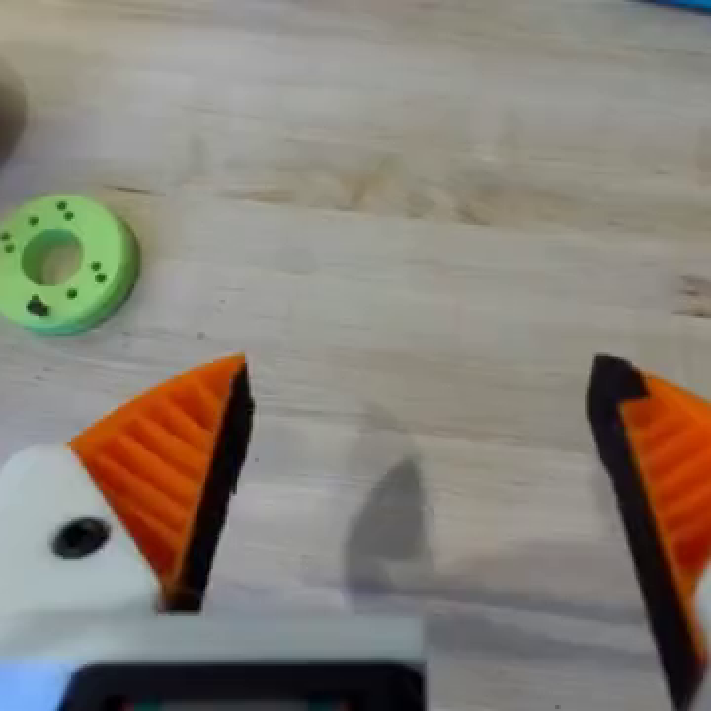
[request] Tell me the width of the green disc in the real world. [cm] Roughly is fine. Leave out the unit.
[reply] 9
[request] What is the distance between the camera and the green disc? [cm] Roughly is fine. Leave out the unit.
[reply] 43
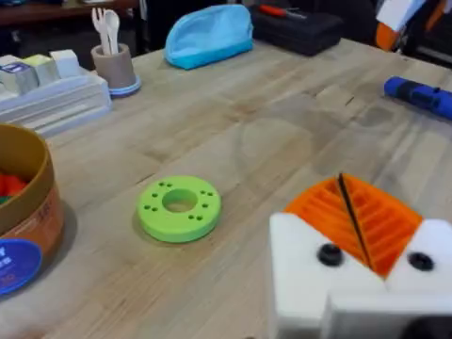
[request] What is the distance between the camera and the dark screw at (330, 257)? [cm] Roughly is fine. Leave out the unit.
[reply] 11
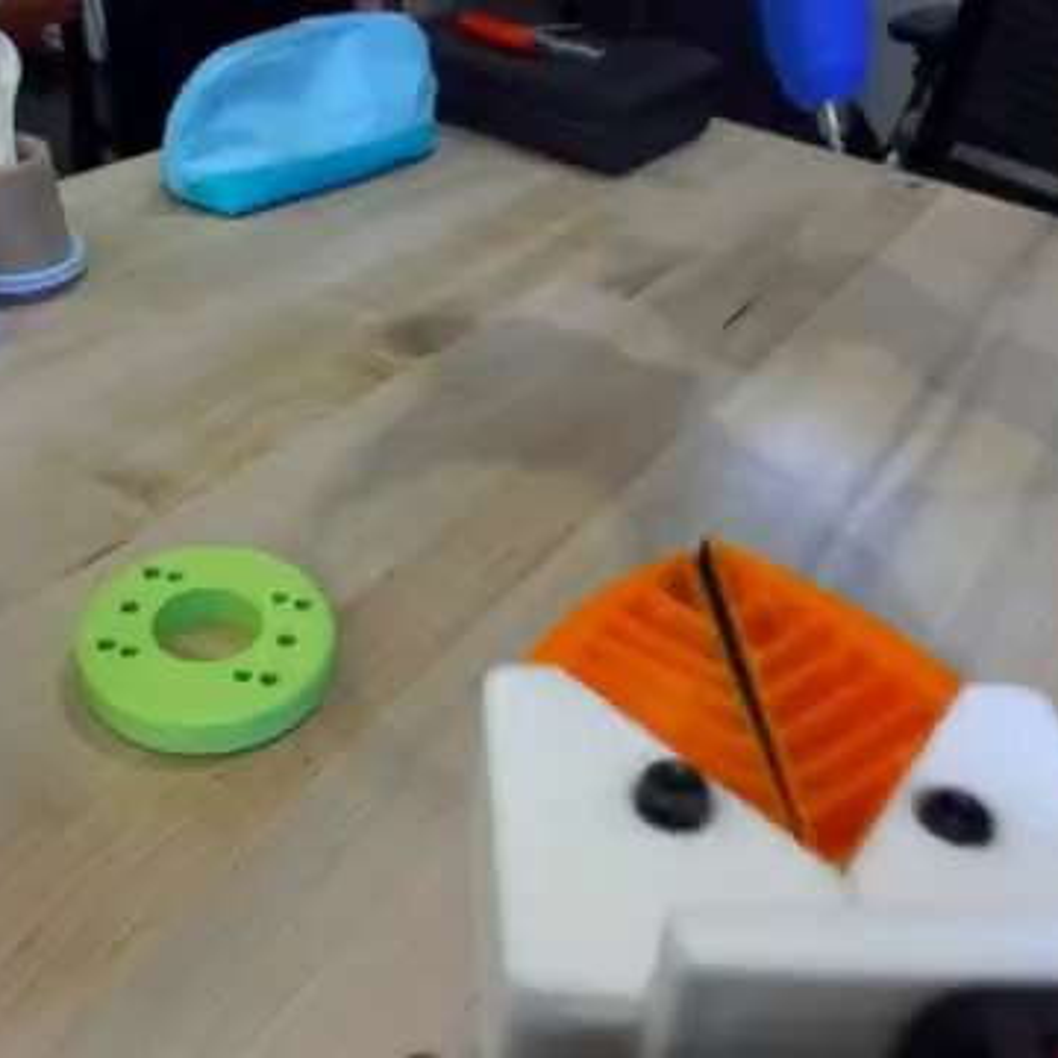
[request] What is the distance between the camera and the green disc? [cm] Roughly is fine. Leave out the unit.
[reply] 39
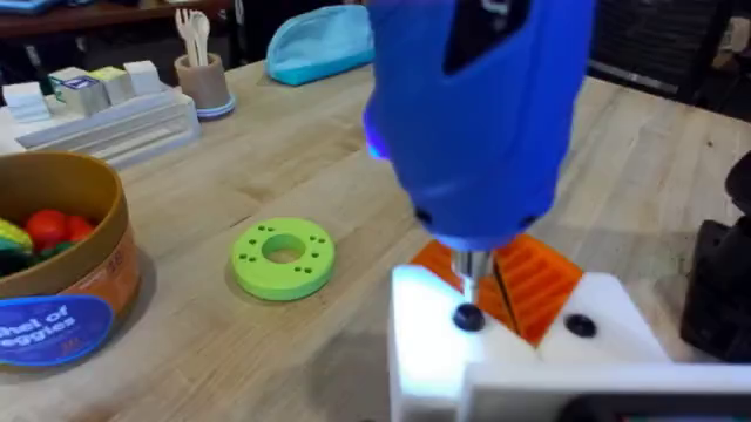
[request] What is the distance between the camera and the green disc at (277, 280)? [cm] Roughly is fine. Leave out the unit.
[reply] 34
